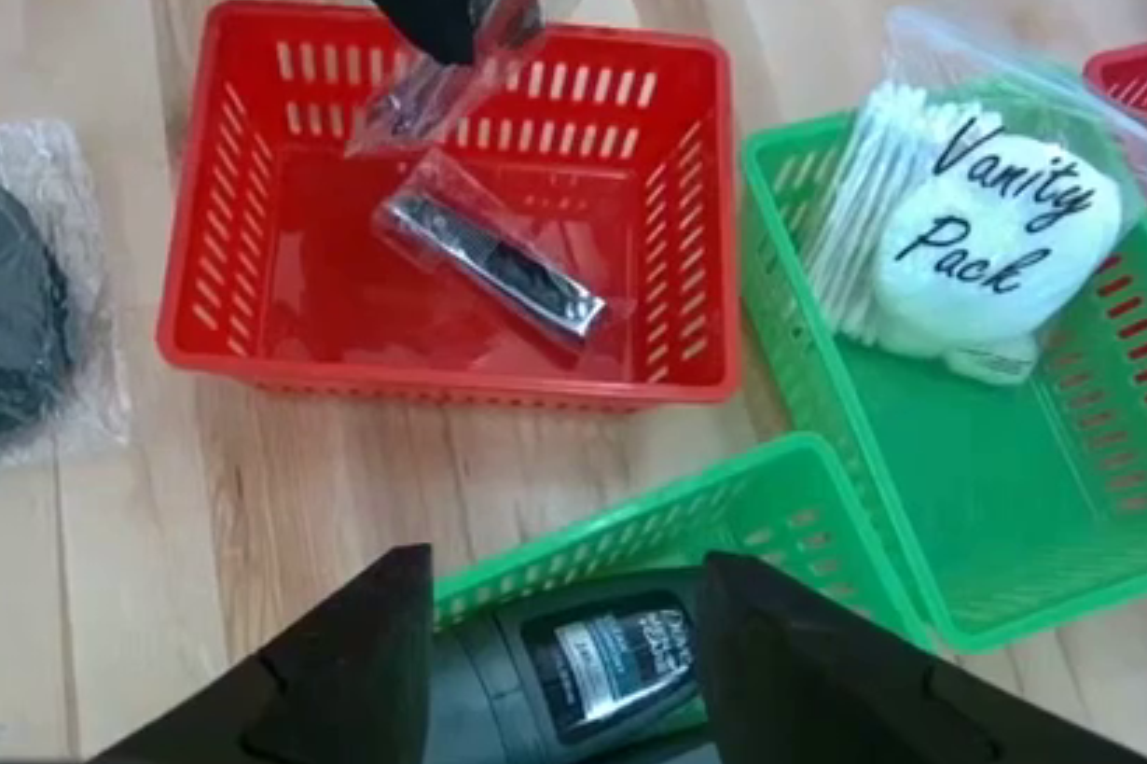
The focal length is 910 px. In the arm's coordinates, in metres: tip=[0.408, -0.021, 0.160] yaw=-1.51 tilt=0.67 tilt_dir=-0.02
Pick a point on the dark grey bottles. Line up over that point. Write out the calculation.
Dark grey bottles: pixel (569, 709)
Spot straight below the gripper: (488, 650)
Error right in the image: about 0.021 m
Error up in the image: about -0.014 m
Image right, in the arm's axes = (cos(yaw), sin(yaw)) = (cos(-1.51), sin(-1.51)) = (0.061, -0.998)
Image up, in the arm's axes = (-sin(yaw), cos(yaw)) = (0.998, 0.061)
Move = error right * image right + error up * image up = 0.021 * (0.061, -0.998) + (-0.014) * (0.998, 0.061) = (-0.013, -0.022) m
Target = tip + move = (0.408, -0.021) + (-0.013, -0.022) = (0.395, -0.043) m
Distance to move = sqrt((-0.013)^2 + (-0.022)^2) = 0.026 m
Already lined up (within 0.02 m)? 0.026 >= 0.02, so no
